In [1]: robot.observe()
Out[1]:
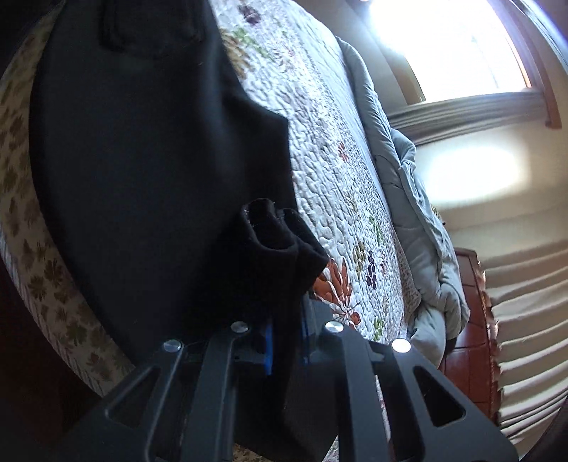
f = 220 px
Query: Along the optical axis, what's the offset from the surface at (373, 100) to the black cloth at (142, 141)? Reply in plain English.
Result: Looks like -0.892 m.
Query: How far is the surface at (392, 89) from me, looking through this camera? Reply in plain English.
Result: I'd estimate 1.522 m.
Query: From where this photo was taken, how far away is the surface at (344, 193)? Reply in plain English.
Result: Roughly 0.393 m.
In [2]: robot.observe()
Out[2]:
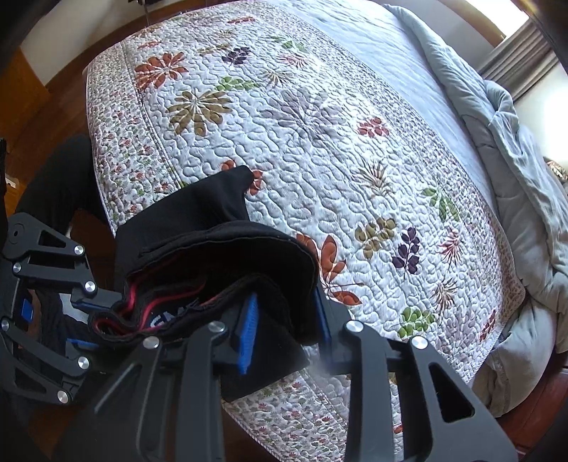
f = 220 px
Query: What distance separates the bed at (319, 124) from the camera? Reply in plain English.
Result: About 0.398 m from the camera.
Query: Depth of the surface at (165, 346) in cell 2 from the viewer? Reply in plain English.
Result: It's roughly 0.067 m from the lens.
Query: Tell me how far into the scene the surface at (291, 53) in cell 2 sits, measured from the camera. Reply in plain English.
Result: The camera is 0.458 m from the surface at (291, 53) in cell 2.
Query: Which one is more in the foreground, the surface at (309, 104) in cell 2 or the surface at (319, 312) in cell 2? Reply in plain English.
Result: The surface at (319, 312) in cell 2, it seems.
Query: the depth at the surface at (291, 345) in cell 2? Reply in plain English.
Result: Estimated at 0.296 m.
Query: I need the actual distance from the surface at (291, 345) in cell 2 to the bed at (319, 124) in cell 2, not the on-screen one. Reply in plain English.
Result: The distance is about 0.406 m.
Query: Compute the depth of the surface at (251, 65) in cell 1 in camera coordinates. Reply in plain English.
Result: That's 0.240 m.
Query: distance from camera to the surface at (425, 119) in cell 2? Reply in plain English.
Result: About 0.489 m.
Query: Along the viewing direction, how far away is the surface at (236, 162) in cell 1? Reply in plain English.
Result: About 0.174 m from the camera.
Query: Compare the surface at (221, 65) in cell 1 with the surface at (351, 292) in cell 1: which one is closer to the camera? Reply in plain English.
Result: Pretty sure it's the surface at (221, 65) in cell 1.
